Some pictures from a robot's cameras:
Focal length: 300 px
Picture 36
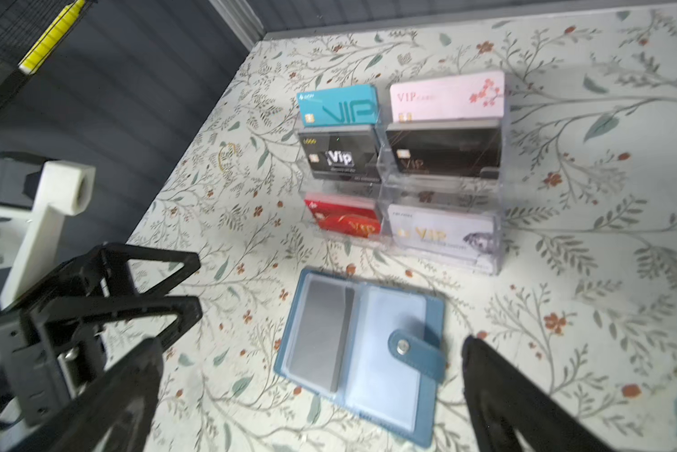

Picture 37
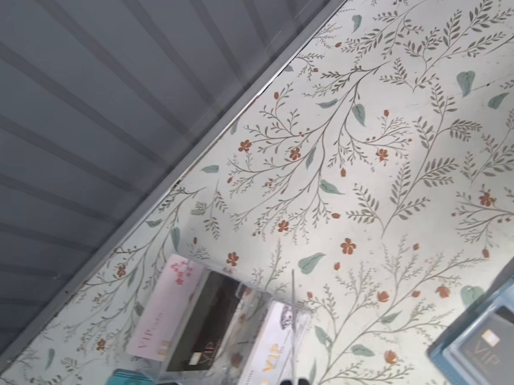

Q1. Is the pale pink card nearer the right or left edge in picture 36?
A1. right

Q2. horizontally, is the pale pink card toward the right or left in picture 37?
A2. left

